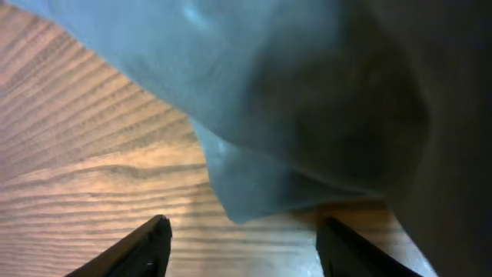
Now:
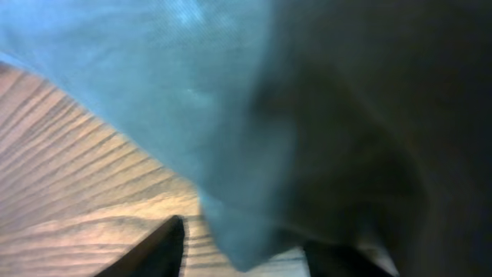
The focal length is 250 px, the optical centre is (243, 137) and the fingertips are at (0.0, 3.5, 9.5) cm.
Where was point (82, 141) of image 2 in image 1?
[73, 88]
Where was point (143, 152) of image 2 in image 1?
[137, 99]
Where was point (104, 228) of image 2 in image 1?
[97, 177]
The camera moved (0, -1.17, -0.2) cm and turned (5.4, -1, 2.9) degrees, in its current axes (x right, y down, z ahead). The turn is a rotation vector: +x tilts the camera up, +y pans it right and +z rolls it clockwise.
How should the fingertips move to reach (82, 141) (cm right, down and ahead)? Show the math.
Match in image 1: (73, 88)
Lens distortion: small
With the camera's turn undone = (73, 88) rotated by (-5.4, 1, -2.9) degrees = (80, 121)
Disparity in y = 121 - 141 = -20 px
Pixels from centre = 121 - 137 = -16 px
Depth = (focal length * move down - pixels from centre * move ahead) / disparity = (250 * (-1.17) - (-16) * (-0.2)) / (-20) = (-292.5 - 3.2) / (-20) = -295.7 / (-20) = 14.8 cm
Right of the camera = (x - centre x) * depth / focal length = (82 - 243) * 14.8 / 250 = -9.5 cm
Down from the camera = (y - centre y) * depth / focal length = (141 - 137) * 14.8 / 250 = 0.2 cm
From the fingertips = (right, down, depth) - fingertips = (-9.5, 0.2, 14.8) - (0.0, 3.5, 9.5) = (-9.5, -3.3, 5.3) cm
If I closed now, would that point be between the fingertips? no
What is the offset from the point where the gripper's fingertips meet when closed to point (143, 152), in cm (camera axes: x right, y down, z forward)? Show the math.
Match in image 1: (137, 99)
Lens distortion: small
With the camera's turn undone = (137, 99) rotated by (-5.4, 1, -2.9) degrees = (142, 128)
Disparity in y = 128 - 152 = -24 px
Pixels from centre = 128 - 137 = -9 px
Depth = (focal length * move down - pixels from centre * move ahead) / disparity = (250 * (-1.17) - (-9) * (-0.2)) / (-24) = (-292.5 - 1.8) / (-24) = -294.3 / (-24) = 12.3 cm
Right of the camera = (x - centre x) * depth / focal length = (143 - 243) * 12.3 / 250 = -4.9 cm
Down from the camera = (y - centre y) * depth / focal length = (152 - 137) * 12.3 / 250 = 0.7 cm
From the fingertips = (right, down, depth) - fingertips = (-4.9, 0.7, 12.3) - (0.0, 3.5, 9.5) = (-4.9, -2.8, 2.8) cm
If I closed now, would that point be between the fingertips? no
